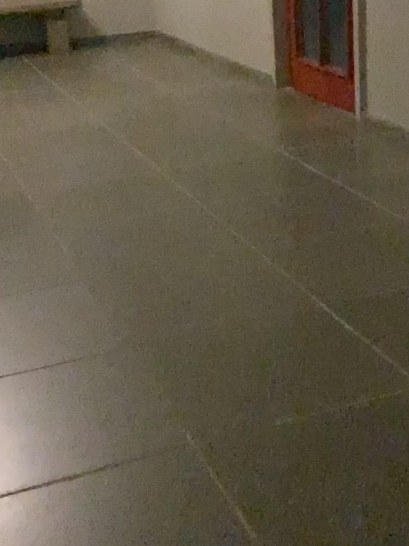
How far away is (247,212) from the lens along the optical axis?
4547mm

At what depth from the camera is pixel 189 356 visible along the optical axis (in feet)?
10.6

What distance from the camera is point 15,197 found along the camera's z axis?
5.02m

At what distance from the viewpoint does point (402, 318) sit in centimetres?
334

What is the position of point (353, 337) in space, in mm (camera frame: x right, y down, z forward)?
(473, 206, 3244)

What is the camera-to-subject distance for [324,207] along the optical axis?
4.53 meters

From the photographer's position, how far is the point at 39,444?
2.80 m

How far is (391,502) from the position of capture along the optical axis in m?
2.40

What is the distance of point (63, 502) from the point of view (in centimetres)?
253

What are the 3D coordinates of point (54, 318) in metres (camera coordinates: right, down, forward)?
(-0.52, 0.16, 3.60)

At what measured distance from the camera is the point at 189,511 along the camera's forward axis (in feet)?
8.04
